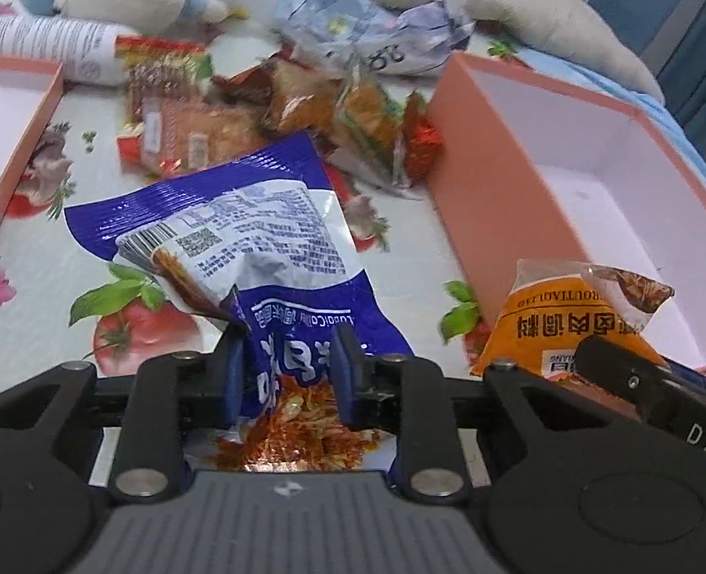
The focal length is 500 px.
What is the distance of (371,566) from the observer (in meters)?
0.051

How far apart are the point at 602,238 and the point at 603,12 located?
1.588 metres

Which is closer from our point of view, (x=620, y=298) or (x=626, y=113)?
(x=620, y=298)

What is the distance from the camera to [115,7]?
1.208ft

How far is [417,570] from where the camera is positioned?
50mm

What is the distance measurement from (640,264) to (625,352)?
428 millimetres

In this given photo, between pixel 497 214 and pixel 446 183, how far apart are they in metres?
0.082

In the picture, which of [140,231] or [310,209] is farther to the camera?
[310,209]

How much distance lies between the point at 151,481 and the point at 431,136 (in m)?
0.430

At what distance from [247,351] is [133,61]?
1.201 ft

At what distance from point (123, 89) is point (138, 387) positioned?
0.414 meters

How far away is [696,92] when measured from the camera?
1.864 m

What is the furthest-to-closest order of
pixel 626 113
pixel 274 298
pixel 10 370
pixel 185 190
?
pixel 626 113 → pixel 10 370 → pixel 185 190 → pixel 274 298

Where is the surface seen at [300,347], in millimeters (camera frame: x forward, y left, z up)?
(149, 15, -18)

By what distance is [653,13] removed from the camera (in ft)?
4.481

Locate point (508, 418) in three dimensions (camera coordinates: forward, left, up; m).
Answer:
(0.084, -0.028, -0.024)

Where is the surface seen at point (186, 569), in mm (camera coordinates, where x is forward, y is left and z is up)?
(47, 17, -32)

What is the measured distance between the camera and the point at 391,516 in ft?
0.193

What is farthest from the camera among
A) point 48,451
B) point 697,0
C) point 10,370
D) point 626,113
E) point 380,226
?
point 697,0

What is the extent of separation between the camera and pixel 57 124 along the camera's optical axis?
14.19 inches

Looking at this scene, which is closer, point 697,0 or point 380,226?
point 380,226

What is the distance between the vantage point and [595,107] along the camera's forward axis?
20.45 inches

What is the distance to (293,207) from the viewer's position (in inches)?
7.11
